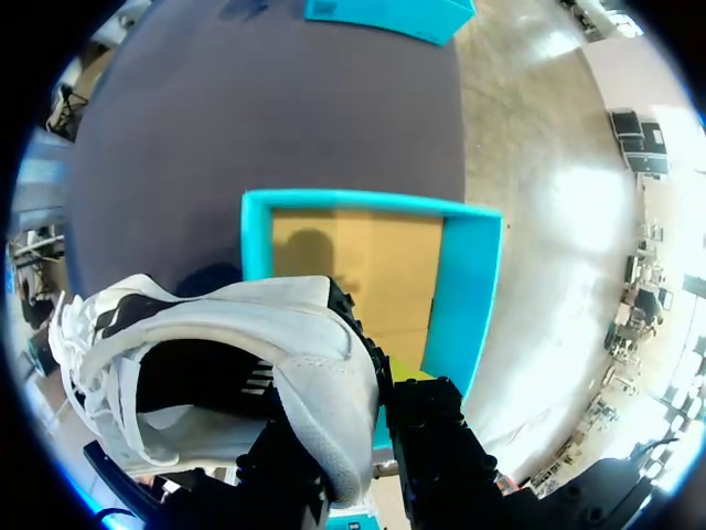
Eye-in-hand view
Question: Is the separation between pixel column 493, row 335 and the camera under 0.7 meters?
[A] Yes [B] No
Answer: [B] No

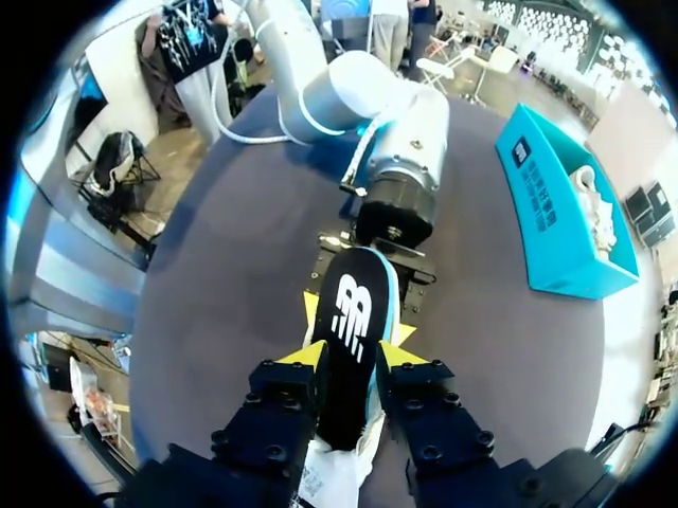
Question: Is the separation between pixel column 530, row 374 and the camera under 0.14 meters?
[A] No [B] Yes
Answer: [A] No

